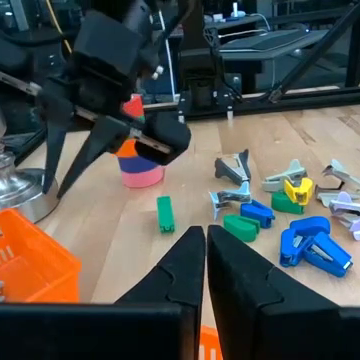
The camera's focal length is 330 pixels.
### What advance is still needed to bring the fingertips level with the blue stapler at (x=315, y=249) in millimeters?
159 millimetres

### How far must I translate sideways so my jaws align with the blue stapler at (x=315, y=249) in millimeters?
119 millimetres to the right

